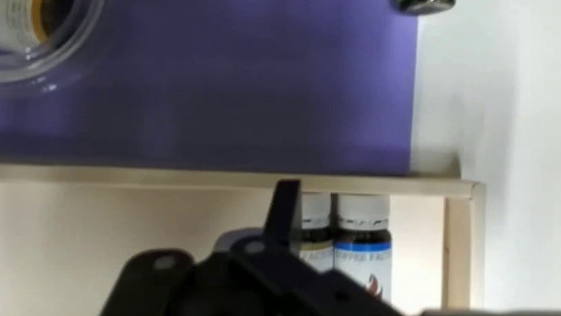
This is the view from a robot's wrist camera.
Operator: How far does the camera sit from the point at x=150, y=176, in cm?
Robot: About 19.6 cm.
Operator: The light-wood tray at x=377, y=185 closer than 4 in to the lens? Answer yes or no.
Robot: No
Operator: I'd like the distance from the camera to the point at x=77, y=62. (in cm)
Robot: Estimated at 21.4 cm.
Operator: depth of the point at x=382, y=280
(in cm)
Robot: About 19.6 cm.
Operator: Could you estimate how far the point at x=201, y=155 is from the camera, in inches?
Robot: About 8.5 in from the camera.
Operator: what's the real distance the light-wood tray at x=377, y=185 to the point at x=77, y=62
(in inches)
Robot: About 5.1 in apart.
